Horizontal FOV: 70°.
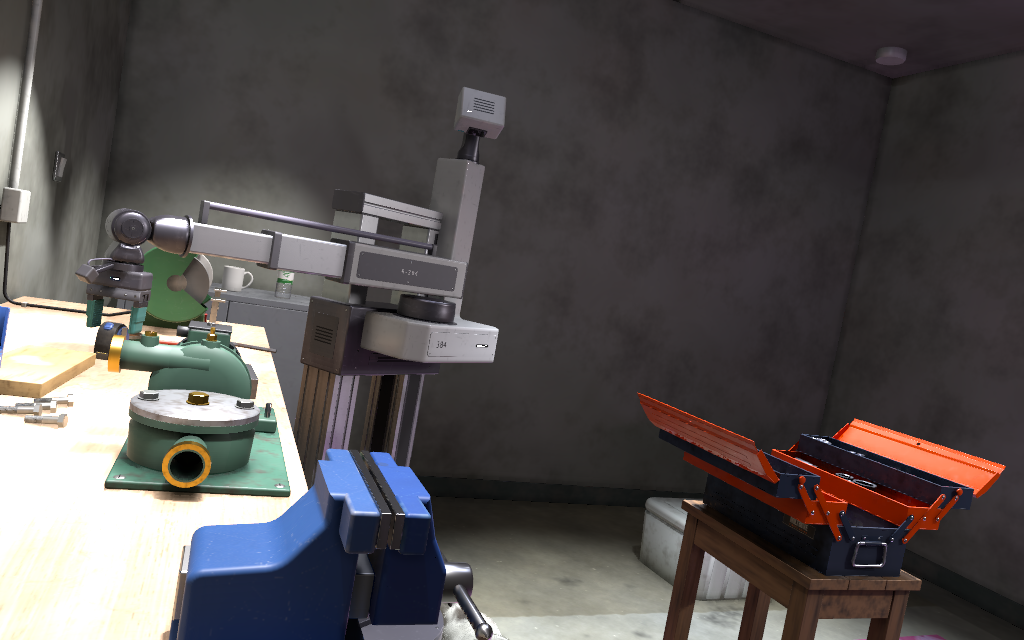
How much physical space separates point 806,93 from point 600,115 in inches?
51.94

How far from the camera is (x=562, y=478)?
3.92 m

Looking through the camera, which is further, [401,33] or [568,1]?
[568,1]

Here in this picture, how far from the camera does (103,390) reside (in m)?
1.14

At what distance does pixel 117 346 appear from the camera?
2.887 feet

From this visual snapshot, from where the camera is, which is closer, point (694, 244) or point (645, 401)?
point (645, 401)

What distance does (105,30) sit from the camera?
100.54 inches

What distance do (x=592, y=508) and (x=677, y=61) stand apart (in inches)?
94.93

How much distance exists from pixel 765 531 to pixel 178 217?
136.4cm

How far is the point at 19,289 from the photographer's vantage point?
6.474 feet

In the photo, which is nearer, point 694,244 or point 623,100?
point 623,100

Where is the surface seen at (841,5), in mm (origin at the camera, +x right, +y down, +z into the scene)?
(1579, -1507, 3508)

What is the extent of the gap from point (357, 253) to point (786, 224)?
128.55 inches

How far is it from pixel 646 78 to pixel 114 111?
2486 mm

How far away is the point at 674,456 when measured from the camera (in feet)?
13.63

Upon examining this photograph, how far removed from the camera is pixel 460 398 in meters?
3.66

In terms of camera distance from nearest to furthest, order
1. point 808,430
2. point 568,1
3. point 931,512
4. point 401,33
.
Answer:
point 931,512 < point 401,33 < point 568,1 < point 808,430

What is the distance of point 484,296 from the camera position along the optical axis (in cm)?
363.6

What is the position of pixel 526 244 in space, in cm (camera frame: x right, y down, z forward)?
(7.3, -37.9, 368.0)

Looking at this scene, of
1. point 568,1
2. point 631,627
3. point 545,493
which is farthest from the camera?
point 545,493

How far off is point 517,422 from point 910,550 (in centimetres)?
216.6

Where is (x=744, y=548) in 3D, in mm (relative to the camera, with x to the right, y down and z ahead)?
(494, 486, 1557)

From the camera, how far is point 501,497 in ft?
12.44
